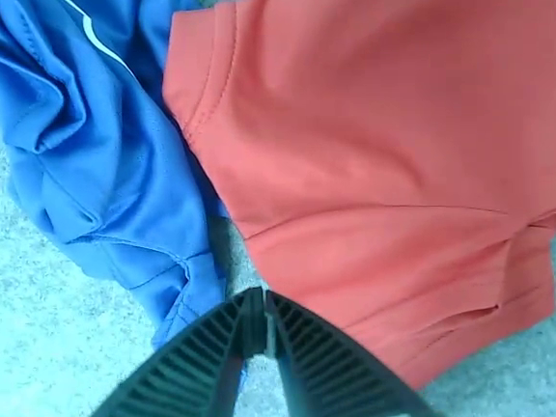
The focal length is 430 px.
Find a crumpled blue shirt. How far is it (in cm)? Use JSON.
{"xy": [89, 137], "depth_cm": 16.2}
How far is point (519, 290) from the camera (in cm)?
22.1
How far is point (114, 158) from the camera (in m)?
0.165
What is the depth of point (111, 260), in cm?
20.0
